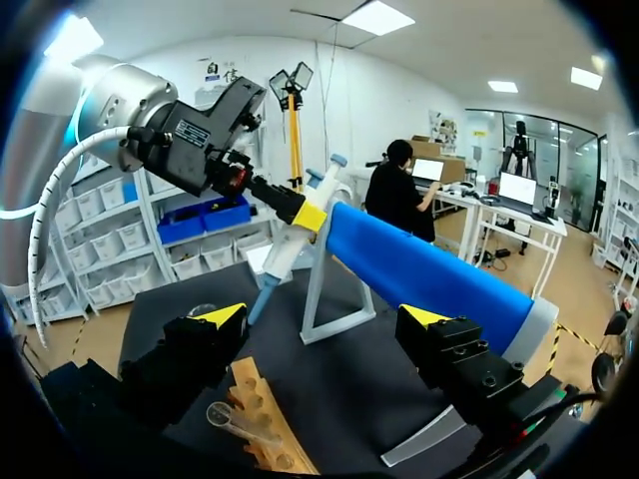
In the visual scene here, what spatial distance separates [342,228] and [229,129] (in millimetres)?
181

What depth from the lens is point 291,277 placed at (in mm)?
575

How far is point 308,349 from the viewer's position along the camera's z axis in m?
0.359

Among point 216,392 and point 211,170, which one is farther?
point 216,392

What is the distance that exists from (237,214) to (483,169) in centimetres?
556.4

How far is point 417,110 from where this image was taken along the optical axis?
3.105m

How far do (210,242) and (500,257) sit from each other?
10.458ft

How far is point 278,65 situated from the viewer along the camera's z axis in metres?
1.824

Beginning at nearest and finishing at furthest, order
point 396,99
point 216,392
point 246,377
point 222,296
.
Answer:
1. point 246,377
2. point 216,392
3. point 222,296
4. point 396,99

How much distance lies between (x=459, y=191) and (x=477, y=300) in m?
1.711

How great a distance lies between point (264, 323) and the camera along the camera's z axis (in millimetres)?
425

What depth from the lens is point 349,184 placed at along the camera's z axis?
9.140ft

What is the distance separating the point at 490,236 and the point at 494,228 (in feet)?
5.200

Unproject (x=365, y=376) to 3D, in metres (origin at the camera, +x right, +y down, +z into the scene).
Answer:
(0.071, 0.244, 0.293)

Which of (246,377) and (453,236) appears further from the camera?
(453,236)

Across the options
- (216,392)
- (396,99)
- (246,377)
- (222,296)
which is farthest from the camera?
(396,99)

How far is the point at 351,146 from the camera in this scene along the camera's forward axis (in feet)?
8.789

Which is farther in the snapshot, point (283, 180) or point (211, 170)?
point (283, 180)

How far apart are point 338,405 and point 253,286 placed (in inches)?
15.63

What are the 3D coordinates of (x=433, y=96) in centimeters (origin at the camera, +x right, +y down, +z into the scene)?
(226.0, -281.7, 322.5)

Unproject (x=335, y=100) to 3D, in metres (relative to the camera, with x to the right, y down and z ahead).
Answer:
(0.156, -1.721, 2.341)

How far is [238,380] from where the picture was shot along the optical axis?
8.49 inches

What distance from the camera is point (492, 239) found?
2237 millimetres
